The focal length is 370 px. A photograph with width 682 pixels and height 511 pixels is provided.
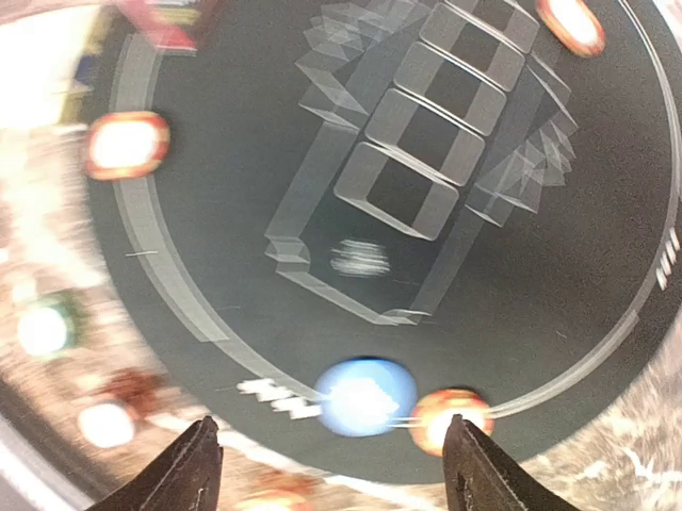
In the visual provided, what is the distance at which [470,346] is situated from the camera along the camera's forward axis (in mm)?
199

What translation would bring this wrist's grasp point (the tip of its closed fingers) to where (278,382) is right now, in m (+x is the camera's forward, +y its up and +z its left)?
(0.108, -0.022, 0.031)

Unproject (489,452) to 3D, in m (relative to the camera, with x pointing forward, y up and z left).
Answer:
(0.071, -0.046, -0.037)

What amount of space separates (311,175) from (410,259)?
71 mm

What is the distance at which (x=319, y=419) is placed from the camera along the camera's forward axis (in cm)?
20.3

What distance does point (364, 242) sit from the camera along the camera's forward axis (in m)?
0.197

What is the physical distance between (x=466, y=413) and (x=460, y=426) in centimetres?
12.0

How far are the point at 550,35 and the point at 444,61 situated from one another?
0.088 metres

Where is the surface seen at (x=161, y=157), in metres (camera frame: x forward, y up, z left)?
(0.189, 0.057, 0.097)

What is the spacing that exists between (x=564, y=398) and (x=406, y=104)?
0.706 feet

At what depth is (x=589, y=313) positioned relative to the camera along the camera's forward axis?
7.72 inches

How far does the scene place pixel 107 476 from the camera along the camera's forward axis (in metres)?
0.211

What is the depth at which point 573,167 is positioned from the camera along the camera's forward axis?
7.54 inches

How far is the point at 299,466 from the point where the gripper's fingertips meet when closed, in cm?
14.2

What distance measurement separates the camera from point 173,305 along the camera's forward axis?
7.93 inches

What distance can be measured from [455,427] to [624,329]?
0.202 metres

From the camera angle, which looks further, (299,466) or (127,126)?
(299,466)

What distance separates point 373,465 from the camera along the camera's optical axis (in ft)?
0.669

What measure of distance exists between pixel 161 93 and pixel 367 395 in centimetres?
22.0

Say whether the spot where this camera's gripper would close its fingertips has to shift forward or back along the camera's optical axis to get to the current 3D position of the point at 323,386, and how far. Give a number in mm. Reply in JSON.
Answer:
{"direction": "forward", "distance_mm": 108}

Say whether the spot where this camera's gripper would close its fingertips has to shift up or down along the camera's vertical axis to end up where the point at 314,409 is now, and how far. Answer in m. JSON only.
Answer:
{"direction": "down", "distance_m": 0.038}

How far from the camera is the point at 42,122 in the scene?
17.9cm

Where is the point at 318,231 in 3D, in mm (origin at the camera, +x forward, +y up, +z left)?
(197, 13, 7)
